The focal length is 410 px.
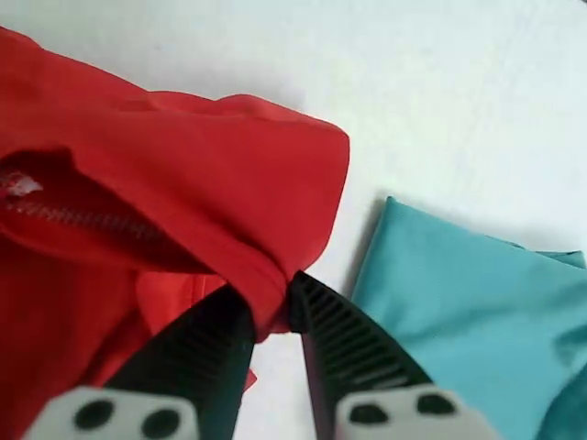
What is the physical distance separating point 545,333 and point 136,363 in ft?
0.710

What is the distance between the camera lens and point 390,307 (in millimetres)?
216

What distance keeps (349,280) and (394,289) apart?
0.026m

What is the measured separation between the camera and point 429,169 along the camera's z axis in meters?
0.236

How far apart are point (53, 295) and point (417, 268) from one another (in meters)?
0.179

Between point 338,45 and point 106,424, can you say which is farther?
point 338,45

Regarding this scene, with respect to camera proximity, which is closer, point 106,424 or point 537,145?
point 106,424

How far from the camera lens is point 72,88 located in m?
0.189

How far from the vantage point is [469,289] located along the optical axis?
0.733 feet

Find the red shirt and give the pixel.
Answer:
(184, 192)

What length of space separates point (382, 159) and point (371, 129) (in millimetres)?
18

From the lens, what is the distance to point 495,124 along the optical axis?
0.242 m

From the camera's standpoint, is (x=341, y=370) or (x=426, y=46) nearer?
(x=341, y=370)

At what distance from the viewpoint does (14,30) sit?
199mm

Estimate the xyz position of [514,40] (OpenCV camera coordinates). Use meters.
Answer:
(0.123, -0.105, 0.241)

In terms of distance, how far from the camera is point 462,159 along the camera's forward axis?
239mm

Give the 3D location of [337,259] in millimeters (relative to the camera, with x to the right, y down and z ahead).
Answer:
(20, 22, 230)

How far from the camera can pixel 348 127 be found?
0.228 m

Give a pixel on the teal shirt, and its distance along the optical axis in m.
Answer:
(459, 303), 0.221 m
